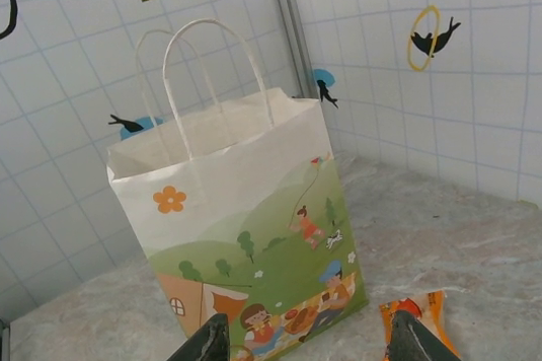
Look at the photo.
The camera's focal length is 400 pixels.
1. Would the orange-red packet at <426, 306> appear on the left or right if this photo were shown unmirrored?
right
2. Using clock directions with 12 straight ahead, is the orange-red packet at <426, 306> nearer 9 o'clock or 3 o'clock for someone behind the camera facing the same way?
3 o'clock
